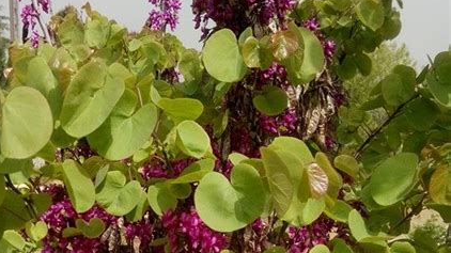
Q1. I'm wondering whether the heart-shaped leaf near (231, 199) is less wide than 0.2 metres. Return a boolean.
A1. true

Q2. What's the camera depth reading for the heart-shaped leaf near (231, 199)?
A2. 0.927 metres

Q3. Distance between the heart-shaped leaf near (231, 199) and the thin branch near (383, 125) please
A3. 0.396 metres

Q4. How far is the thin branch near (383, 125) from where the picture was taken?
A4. 1.236 metres

